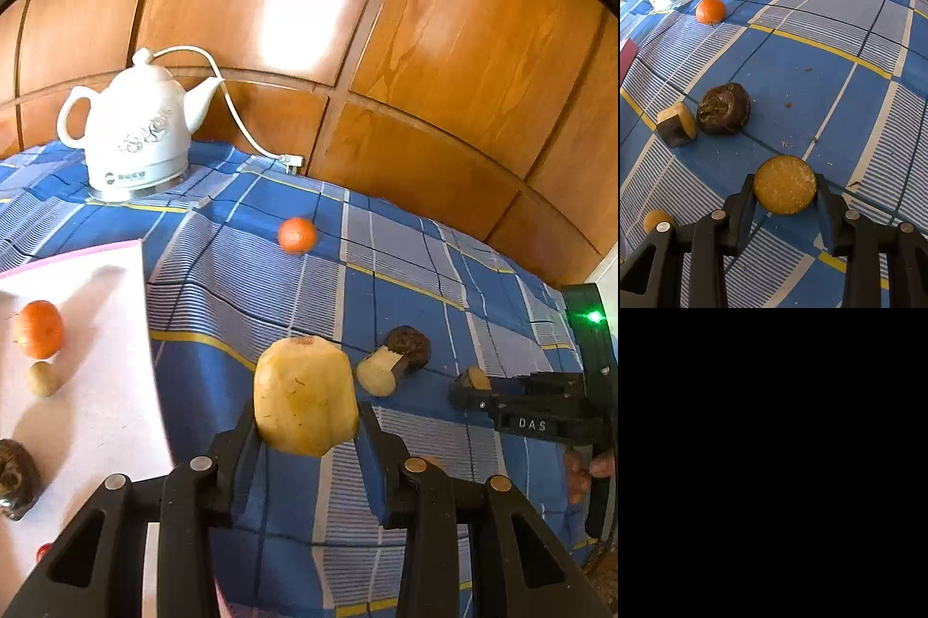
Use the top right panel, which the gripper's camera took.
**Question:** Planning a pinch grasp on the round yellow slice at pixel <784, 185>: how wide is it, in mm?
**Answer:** about 36 mm

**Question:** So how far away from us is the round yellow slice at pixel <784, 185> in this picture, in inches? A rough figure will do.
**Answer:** about 4 in

